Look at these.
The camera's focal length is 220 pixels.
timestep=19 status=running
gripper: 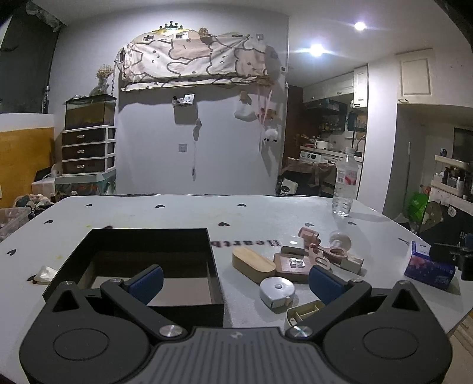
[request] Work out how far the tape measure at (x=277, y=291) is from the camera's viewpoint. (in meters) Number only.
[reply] 0.29
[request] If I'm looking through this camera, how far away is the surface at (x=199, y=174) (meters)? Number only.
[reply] 1.43
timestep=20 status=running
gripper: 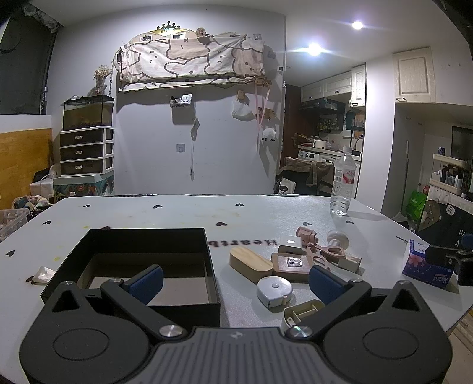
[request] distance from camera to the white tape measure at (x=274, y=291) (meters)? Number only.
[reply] 0.29
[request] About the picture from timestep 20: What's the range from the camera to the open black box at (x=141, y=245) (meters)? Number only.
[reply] 0.31
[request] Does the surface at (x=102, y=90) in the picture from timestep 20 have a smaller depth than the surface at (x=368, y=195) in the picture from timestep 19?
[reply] yep
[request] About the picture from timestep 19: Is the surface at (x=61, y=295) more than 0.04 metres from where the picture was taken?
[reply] yep
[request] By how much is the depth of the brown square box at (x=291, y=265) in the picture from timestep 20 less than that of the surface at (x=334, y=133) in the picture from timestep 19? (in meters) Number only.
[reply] 2.76
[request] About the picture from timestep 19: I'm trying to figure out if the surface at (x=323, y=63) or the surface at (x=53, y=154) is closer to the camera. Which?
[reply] surface at (x=53, y=154)
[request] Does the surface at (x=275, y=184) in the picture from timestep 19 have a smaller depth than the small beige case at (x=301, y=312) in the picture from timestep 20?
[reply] nope
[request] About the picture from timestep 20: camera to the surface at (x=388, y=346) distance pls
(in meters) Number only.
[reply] 0.04
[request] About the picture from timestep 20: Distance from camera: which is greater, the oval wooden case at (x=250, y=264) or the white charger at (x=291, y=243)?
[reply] white charger
